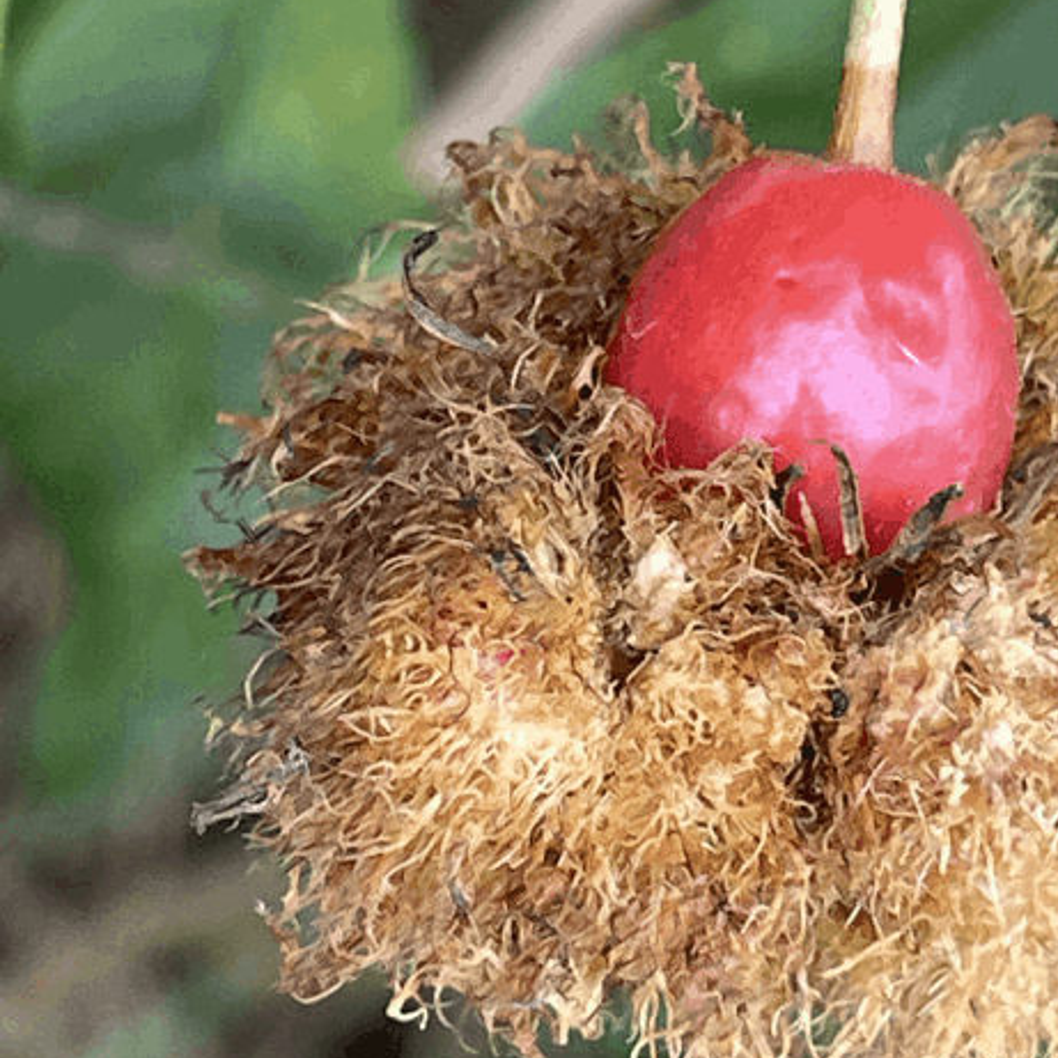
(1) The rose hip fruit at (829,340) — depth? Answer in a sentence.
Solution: The z-distance from the camera to the rose hip fruit at (829,340) is 97 mm.
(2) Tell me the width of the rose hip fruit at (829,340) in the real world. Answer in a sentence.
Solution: In reality, the rose hip fruit at (829,340) is 14 mm wide.
